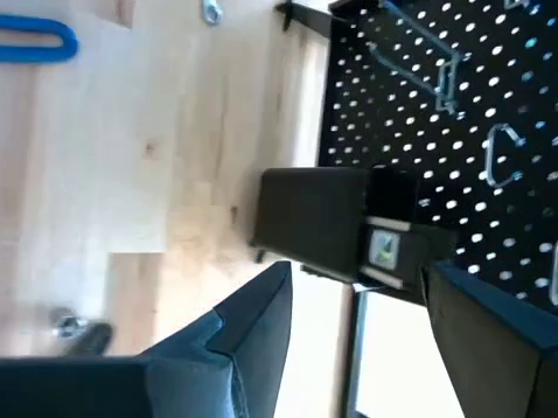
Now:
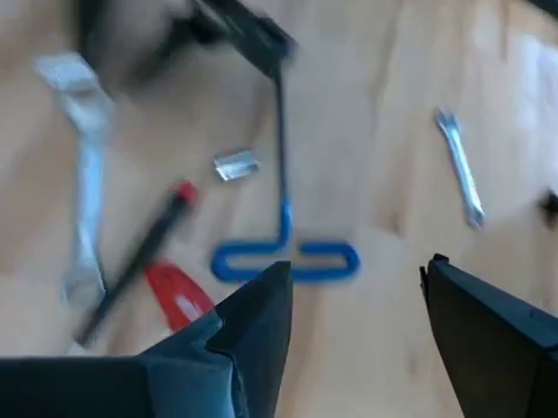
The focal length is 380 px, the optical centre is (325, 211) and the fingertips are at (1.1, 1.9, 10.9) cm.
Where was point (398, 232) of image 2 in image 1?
[123, 20]
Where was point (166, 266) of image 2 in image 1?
out of view
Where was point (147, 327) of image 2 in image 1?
out of view
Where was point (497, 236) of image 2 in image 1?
[234, 35]
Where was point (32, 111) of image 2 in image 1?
out of view
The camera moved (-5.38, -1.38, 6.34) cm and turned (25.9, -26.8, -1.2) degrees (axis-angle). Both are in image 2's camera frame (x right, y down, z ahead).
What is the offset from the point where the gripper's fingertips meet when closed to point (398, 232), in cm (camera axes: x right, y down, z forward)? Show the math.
Match in image 1: (123, 20)
Lens distortion: small
With the camera's turn undone = (123, 20) rotated by (-25.9, 26.8, 1.2) degrees = (330, 216)
Shift in x = 330 − 398 = -68 px
Pixels from centre = 330 − 325 = 5 px
Depth = (focal length × move right − pixels from centre × move ahead) / shift = (380 × (-5.38) − 5 × 6.34) / (-68) = (-2044.4 − 31.7) / (-68) = -2076.1 / (-68) = 30.5 cm
Right of the camera = (x − centre x) × depth / focal length = (398 − 325) × 30.5 / 380 = 5.9 cm
Down from the camera = (y − centre y) × depth / focal length = (232 − 211) × 30.5 / 380 = 1.7 cm
From the fingertips = (right, down, depth) − fingertips = (5.9, 1.7, 30.5) − (1.1, 1.9, 10.9) = (4.8, -0.2, 19.6) cm
Would the fingertips close on that exact spot? no
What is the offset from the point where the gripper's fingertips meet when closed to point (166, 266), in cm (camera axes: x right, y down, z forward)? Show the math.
Match in image 1: out of view, so can't triangulate
Depth by eye ≈ 22.5 cm
Right of the camera = (x − centre x) × depth / focal length = (166 − 325) × 22.5 / 380 = -9.4 cm
Down from the camera = (y − centre y) × depth / focal length = (266 − 211) × 22.5 / 380 = 3.3 cm
From the fingertips = (right, down, depth) − fingertips = (-9.4, 3.3, 22.5) − (1.1, 1.9, 10.9) = (-10.5, 1.4, 11.6) cm
Would the fingertips close on that exact spot? no
